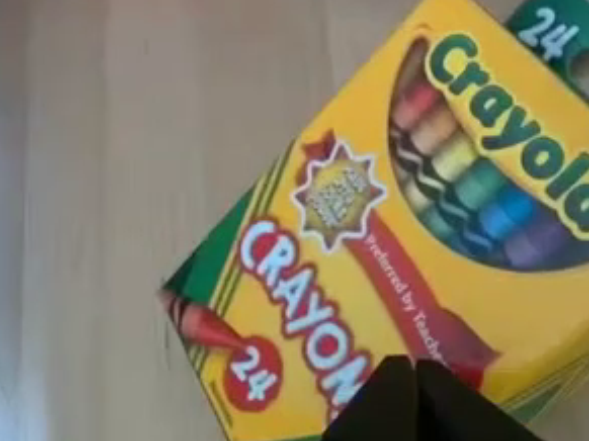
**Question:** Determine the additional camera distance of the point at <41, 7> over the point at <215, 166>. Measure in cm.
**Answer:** The point at <41, 7> sits deeper in the scene than the point at <215, 166>, by 7.9 centimeters.

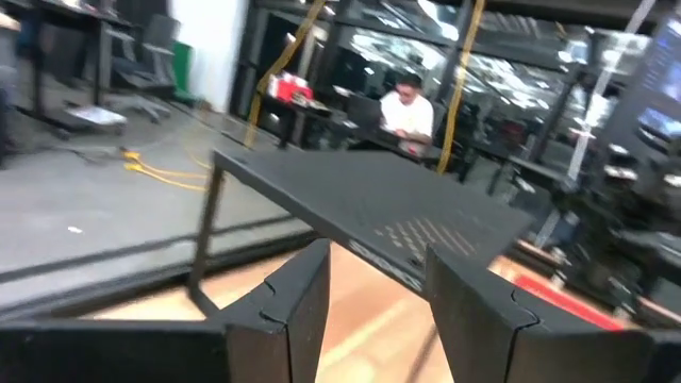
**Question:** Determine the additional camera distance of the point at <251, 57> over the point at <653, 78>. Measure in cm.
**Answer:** The point at <251, 57> sits deeper in the scene than the point at <653, 78>, by 285.9 centimeters.

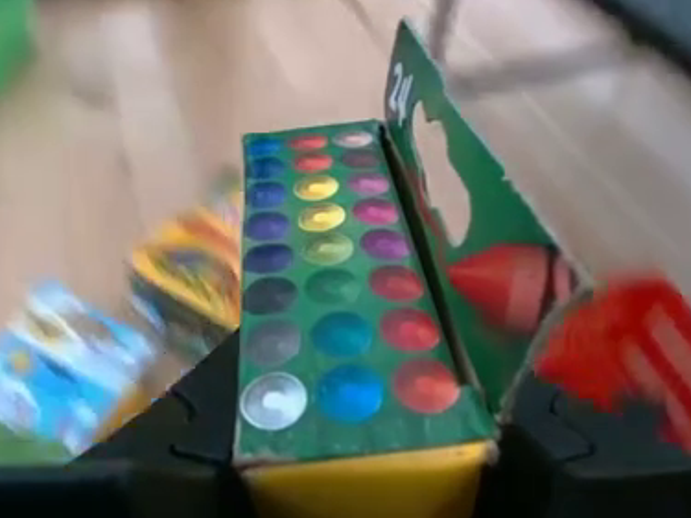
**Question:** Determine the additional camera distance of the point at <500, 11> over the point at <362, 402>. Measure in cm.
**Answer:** The point at <500, 11> sits deeper in the scene than the point at <362, 402>, by 53.2 centimeters.

